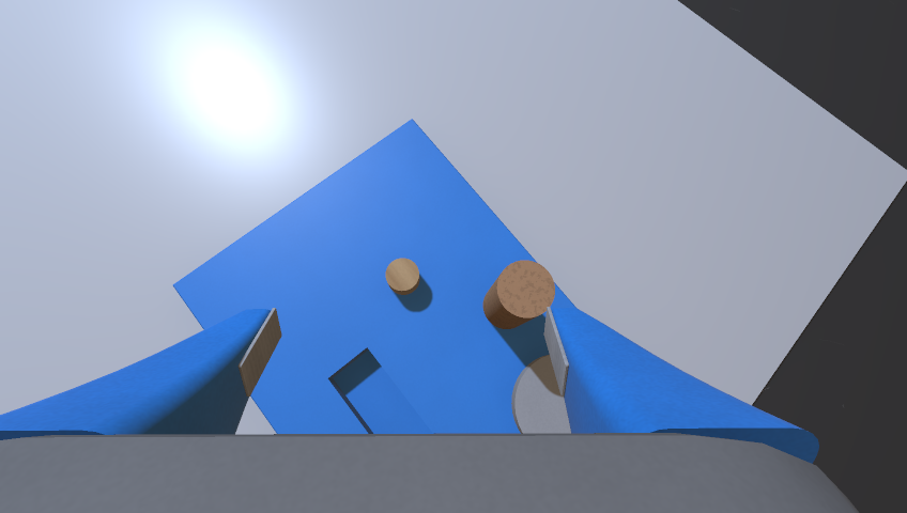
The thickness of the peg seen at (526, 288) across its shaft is 2 cm.
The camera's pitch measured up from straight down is 14 deg.
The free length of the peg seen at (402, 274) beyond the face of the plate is 1 cm.
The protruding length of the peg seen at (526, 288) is 4 cm.
